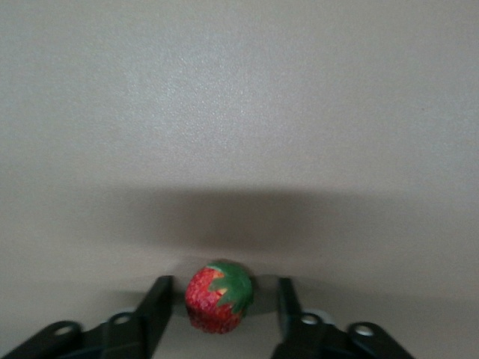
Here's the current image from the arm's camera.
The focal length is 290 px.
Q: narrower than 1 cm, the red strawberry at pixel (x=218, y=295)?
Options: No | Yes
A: No
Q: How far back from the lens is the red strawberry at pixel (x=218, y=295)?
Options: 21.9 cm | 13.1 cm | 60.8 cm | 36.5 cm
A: 13.1 cm
